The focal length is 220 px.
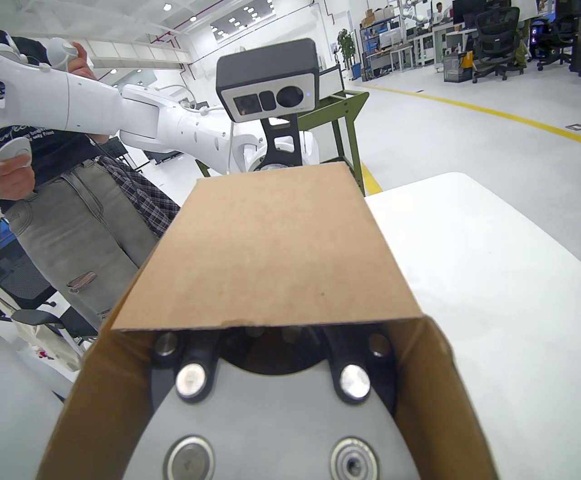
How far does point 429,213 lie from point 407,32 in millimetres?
5275

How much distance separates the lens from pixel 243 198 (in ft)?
0.343

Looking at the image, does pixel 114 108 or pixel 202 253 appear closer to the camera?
pixel 202 253

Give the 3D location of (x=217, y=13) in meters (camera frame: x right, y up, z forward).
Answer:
(-1.421, 4.484, 4.310)

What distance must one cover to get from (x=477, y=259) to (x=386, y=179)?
139.0 centimetres

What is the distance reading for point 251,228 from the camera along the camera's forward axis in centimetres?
8.8

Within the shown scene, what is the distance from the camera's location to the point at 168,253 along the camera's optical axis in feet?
0.273

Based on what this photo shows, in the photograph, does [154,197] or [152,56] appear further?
[152,56]

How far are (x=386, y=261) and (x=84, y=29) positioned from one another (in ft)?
19.640

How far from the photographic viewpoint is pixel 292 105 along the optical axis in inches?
5.76

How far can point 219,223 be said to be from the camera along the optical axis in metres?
0.093

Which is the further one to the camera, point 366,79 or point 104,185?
point 366,79

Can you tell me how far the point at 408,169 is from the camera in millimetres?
1571

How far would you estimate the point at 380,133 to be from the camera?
225.6 cm

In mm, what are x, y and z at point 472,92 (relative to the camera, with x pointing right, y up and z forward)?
(2141, 1528, 2288)

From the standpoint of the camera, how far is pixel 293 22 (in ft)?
14.287

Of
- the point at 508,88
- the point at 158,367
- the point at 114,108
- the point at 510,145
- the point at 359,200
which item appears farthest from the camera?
the point at 508,88

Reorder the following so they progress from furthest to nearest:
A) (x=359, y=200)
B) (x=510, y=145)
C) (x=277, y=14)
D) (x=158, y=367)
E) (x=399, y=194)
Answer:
(x=277, y=14) > (x=510, y=145) > (x=399, y=194) > (x=359, y=200) > (x=158, y=367)

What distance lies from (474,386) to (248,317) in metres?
0.294

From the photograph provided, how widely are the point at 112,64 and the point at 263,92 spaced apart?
5826 mm

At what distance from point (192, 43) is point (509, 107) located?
5814 mm

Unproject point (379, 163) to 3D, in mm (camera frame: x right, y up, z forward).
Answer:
(778, 517, 1770)

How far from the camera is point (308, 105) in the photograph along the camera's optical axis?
0.147 meters
